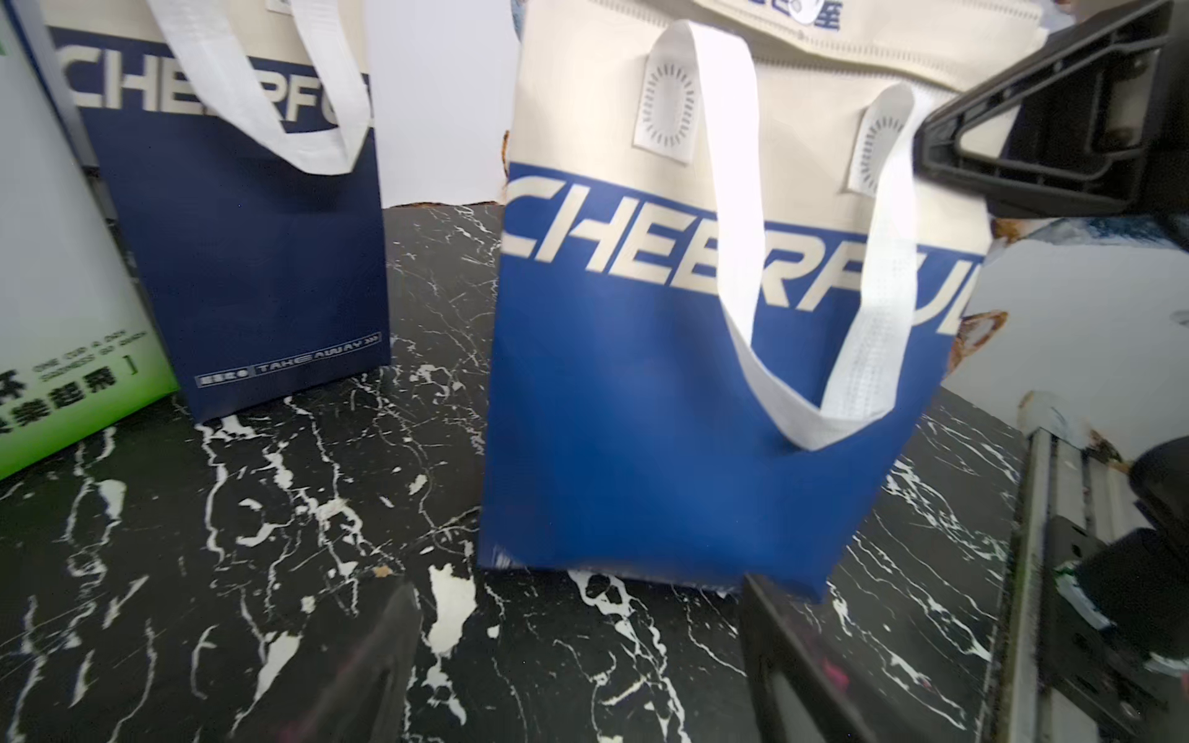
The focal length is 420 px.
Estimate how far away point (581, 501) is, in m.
0.177
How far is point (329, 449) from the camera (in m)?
0.263
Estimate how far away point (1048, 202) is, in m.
0.165
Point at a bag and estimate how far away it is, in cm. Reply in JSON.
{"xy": [700, 429], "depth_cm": 16.6}
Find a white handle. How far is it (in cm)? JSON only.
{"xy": [332, 143], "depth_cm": 20.7}
